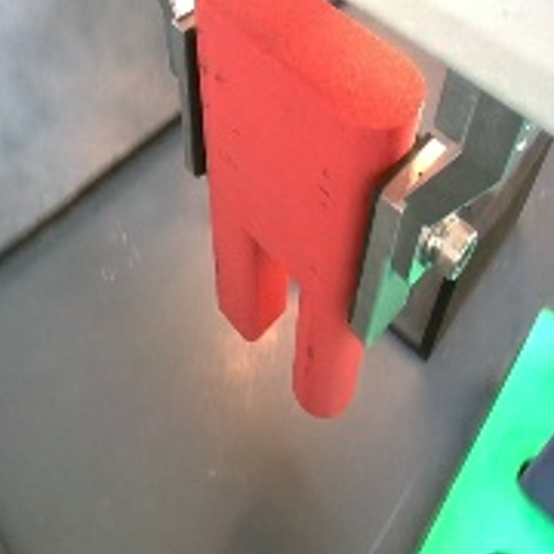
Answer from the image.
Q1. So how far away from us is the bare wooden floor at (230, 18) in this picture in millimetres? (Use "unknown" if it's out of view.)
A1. unknown

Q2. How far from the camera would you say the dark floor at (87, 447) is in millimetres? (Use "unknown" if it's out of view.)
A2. Around 241 mm

